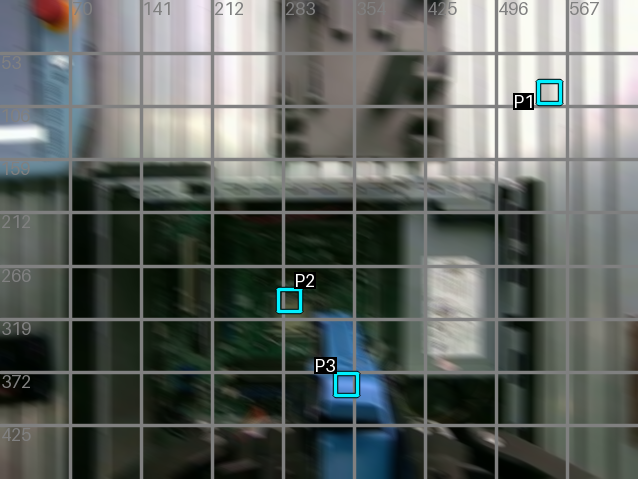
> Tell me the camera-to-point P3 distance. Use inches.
Roughly 5.1in from the viewpoint.
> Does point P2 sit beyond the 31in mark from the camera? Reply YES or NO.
NO
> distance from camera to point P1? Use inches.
Roughly 18.4in from the viewpoint.
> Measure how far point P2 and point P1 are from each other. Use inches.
~15.6in
